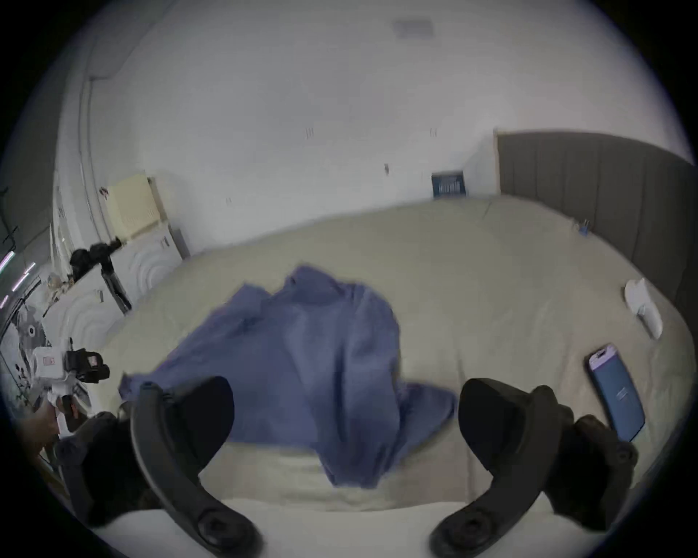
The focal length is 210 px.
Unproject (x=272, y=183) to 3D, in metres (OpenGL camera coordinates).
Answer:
(-0.432, 0.546, -1.042)

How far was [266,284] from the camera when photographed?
20.59 inches

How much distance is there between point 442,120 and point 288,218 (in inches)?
39.48

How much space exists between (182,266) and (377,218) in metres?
1.27

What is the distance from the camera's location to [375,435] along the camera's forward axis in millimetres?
161

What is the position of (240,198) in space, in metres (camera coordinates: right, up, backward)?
(-0.671, 0.501, -1.110)

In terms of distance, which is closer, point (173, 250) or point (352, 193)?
point (352, 193)

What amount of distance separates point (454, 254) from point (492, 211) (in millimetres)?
349

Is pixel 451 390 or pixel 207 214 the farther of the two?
pixel 207 214

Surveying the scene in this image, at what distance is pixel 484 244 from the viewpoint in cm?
42.1

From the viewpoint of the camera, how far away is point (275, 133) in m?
0.89

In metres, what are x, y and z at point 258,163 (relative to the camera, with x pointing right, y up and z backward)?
(-0.517, 0.663, -0.986)

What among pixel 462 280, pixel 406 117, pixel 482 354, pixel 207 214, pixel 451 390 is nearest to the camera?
pixel 451 390

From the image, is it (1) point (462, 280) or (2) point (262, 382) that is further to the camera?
(1) point (462, 280)

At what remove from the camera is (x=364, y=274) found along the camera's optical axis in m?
0.45

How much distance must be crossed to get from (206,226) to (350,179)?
3.550 feet

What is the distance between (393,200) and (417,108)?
51.3 centimetres

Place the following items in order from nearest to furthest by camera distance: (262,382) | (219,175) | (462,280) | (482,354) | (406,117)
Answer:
(482,354) → (262,382) → (462,280) → (406,117) → (219,175)

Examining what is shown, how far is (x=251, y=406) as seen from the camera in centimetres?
22.4

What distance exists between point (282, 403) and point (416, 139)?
1127mm

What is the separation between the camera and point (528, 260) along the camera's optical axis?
322mm

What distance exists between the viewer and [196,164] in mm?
1000

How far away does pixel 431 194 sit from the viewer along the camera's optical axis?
0.97 meters
